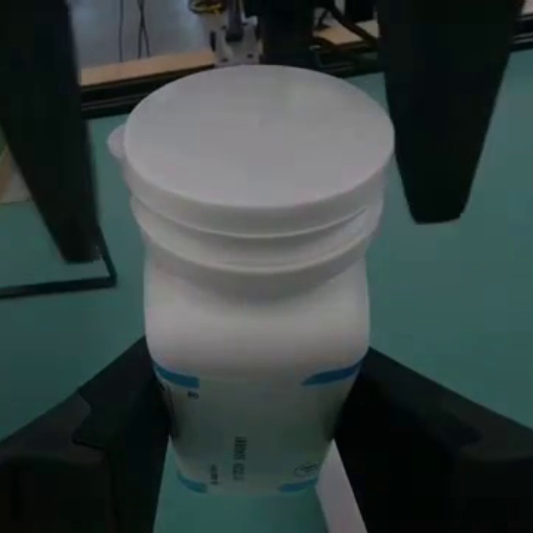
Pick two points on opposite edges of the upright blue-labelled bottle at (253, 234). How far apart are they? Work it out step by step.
True size ≈ 8.2 cm
Endpoints: (253, 65), (253, 493)
Size in the image = 493 − 65 = 428 px
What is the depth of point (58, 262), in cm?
38.1
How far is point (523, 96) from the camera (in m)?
0.430
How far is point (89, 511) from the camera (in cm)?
5.4
